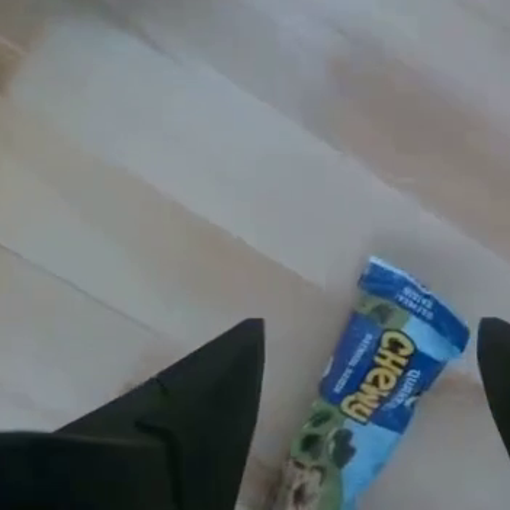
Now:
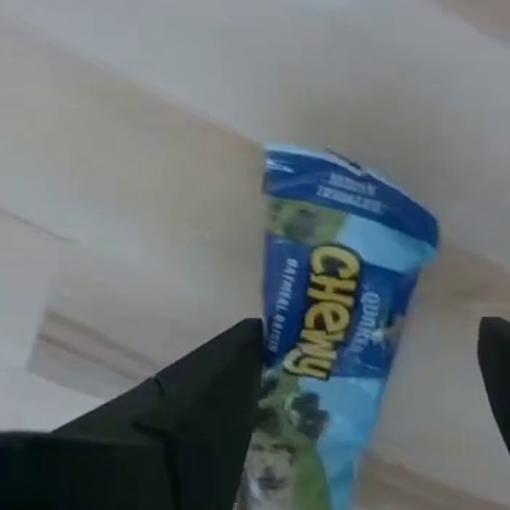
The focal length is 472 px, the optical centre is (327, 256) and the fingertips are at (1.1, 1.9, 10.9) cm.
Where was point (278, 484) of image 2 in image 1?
[306, 499]
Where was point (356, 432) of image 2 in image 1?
[370, 469]
